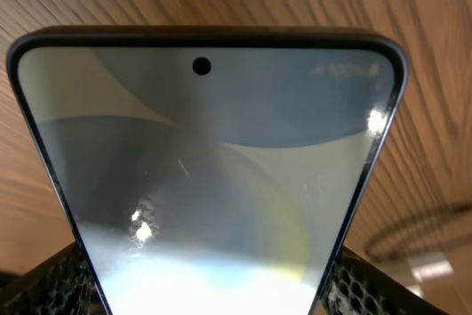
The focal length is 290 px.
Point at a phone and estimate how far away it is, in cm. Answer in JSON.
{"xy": [208, 128], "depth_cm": 6.0}
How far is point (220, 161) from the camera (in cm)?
6.5
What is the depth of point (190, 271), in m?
0.089
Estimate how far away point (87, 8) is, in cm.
12.3
